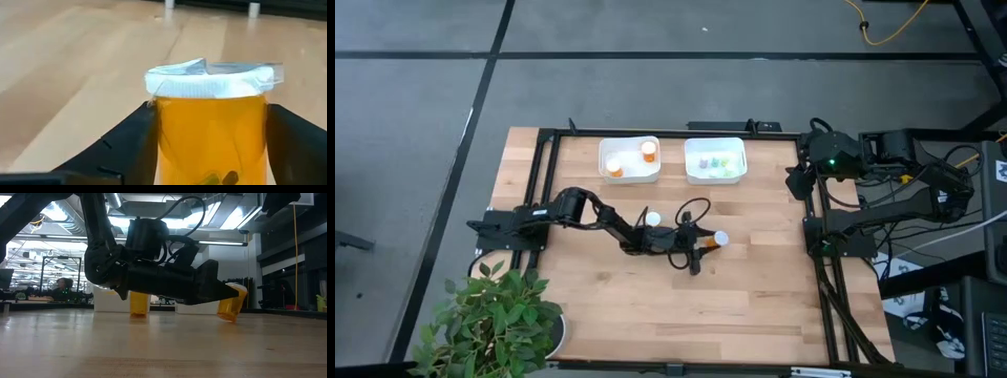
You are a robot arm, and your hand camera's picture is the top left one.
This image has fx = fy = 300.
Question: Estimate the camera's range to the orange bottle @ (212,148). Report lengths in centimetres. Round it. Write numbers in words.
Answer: ten centimetres

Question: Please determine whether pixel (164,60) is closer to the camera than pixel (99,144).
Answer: no

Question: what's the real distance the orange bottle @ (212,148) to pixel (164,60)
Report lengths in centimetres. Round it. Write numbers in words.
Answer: seventeen centimetres

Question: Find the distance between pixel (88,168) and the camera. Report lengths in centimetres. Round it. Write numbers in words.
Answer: six centimetres

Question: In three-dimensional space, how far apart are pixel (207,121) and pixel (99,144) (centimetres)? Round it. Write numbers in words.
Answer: three centimetres

